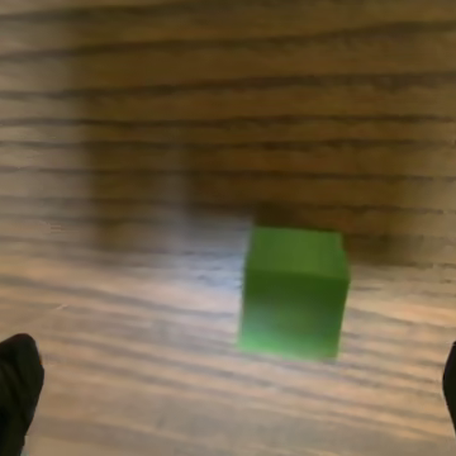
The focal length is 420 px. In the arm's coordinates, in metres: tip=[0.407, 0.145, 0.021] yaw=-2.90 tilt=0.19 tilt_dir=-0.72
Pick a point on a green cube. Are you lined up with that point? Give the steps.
Green cube: pixel (294, 291)
Going straight down, the gripper lands at: (246, 332)
Gap right in the picture ≈ 0.011 m
Gap up in the picture ≈ 0.013 m
Picture right, in the arm's axes = (cos(yaw), sin(yaw)) = (cos(-2.90), sin(-2.90)) = (-0.971, -0.239)
Picture up, in the arm's axes = (-sin(yaw), cos(yaw)) = (0.239, -0.971)
Move = gap right × picture right + gap up × picture up = 0.011 × (-0.971, -0.239) + 0.013 × (0.239, -0.971) = (-0.008, -0.015) m
Target = tip + move = (0.407, 0.145) + (-0.008, -0.015) = (0.399, 0.130) m
Length of the move = √((-0.008)² + (-0.015)²) = 0.017 m
Lined up (within 0.02 m)? 0.017 < 0.02, so yes
